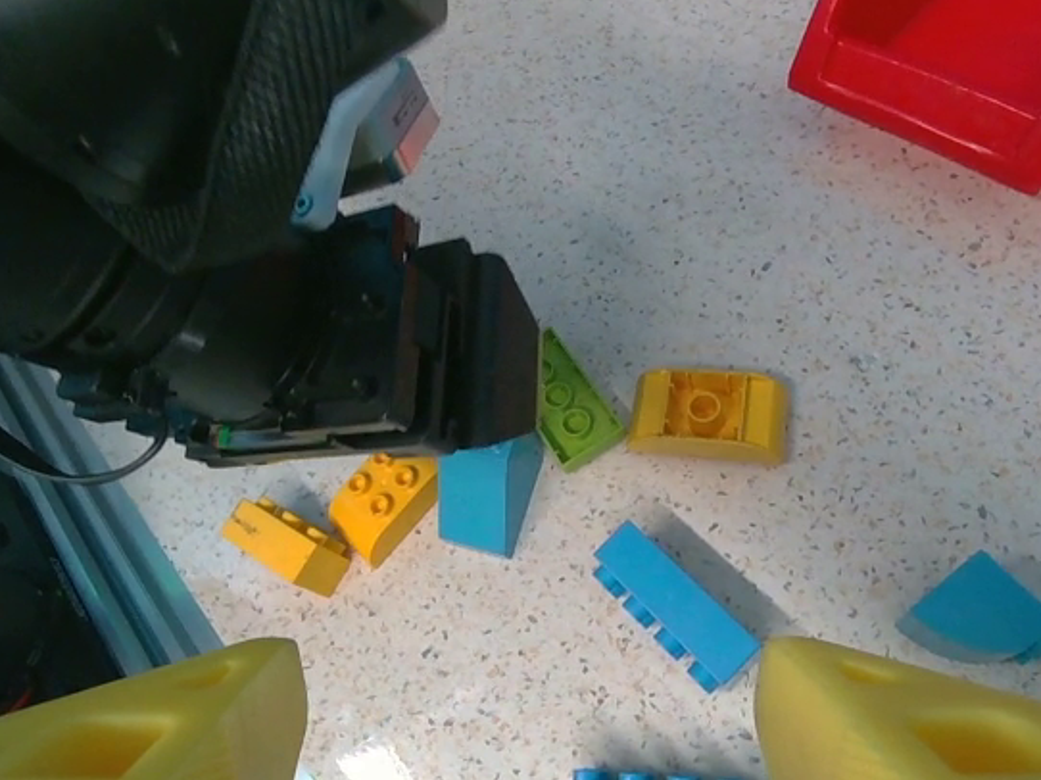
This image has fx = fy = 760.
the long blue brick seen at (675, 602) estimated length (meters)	0.063
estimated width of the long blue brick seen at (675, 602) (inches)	0.9
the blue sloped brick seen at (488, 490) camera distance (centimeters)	30.6
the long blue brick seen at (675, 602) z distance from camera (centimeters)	26.4
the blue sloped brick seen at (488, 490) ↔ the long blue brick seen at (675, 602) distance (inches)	3.4
